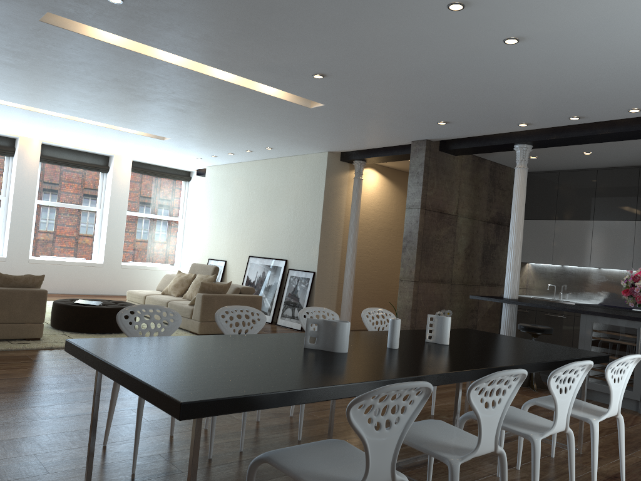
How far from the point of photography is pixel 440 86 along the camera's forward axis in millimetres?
5404

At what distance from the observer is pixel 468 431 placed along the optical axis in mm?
4309

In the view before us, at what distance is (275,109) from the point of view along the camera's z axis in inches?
270

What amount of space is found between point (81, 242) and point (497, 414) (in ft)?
36.3

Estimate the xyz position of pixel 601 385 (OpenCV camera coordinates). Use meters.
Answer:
(2.91, 1.50, 5.74)

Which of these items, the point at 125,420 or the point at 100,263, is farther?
the point at 100,263

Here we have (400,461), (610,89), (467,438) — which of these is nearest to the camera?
(467,438)

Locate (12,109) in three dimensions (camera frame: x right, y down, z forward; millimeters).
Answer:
(-4569, -1944, 8227)

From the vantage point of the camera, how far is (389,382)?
2445 millimetres

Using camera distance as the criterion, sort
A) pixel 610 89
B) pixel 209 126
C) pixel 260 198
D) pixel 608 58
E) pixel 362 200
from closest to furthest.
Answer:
pixel 608 58 < pixel 610 89 < pixel 209 126 < pixel 362 200 < pixel 260 198

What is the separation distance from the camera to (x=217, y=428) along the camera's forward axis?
3.82m

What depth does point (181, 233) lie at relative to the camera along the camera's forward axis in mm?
13336

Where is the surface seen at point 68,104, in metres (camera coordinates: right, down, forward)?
(-3.45, -1.86, 7.61)

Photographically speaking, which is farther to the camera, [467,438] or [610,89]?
[610,89]

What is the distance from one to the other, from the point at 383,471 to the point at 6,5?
178 inches

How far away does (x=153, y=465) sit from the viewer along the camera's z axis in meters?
3.09

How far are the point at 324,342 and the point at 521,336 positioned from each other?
663 centimetres

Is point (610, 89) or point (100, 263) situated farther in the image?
point (100, 263)

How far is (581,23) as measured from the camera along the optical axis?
150 inches

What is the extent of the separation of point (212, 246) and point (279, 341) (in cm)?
880

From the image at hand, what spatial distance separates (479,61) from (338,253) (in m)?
5.22

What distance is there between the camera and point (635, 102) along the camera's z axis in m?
5.33

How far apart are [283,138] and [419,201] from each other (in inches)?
92.3
